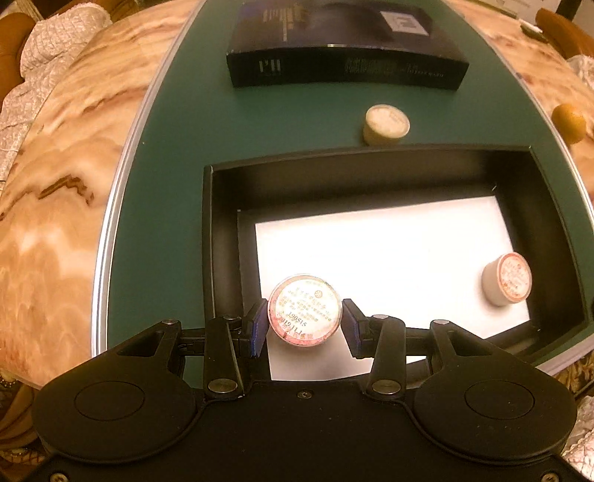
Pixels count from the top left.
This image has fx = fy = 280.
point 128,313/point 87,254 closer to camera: point 128,313
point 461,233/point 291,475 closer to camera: point 291,475
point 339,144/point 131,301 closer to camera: point 131,301
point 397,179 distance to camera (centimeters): 19.9
